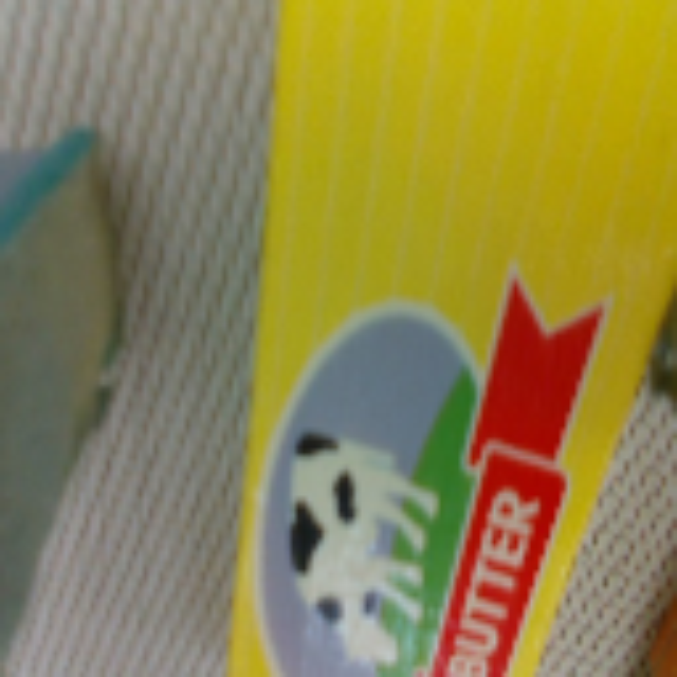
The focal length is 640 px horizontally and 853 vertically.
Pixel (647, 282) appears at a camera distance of 3 inches.
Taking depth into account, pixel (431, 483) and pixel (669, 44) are 2 inches apart.
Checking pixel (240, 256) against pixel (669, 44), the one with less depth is pixel (669, 44).
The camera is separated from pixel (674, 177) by 3 inches.
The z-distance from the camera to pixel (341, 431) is 3 inches.
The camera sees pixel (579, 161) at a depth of 3 inches.
